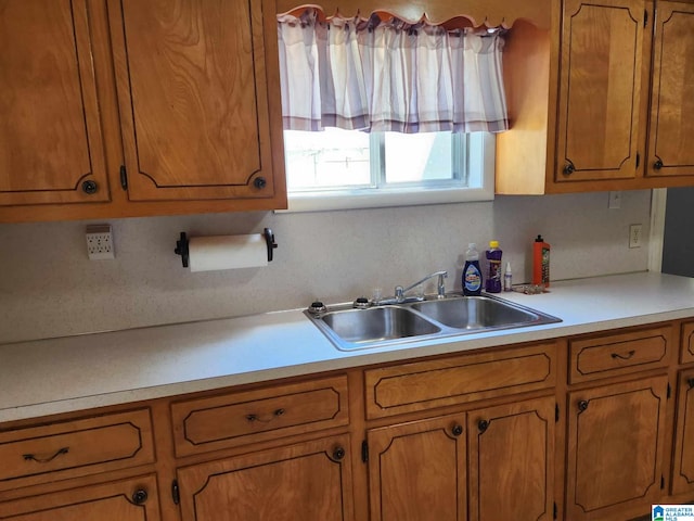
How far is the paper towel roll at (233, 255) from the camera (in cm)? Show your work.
Opposite edges: (188, 255), (267, 249)
Physical span ≈ 28.2 cm
Span in pixels = √((267 − 188)² + (255 − 249)²) = 79 px
Focal length ≈ 480 px
Depth = focal length × physical span ÷ span in pixels = 480 × 28.2 ÷ 79 = 171.3 cm
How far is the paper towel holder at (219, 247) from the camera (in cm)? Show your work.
Opposite edges: (174, 252), (278, 247)
Physical span ≈ 36.9 cm
Span in pixels = √((278 − 174)² + (252 − 247)²) = 104 px
Depth = focal length × physical span ÷ span in pixels = 480 × 36.9 ÷ 104 = 170.3 cm
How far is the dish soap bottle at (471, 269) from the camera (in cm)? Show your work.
Opposite edges: (471, 243), (471, 296)
Physical span ≈ 22.9 cm
Span in pixels = 296 − 243 = 53 px
Depth = focal length × physical span ÷ span in pixels = 480 × 22.9 ÷ 53 = 207.4 cm
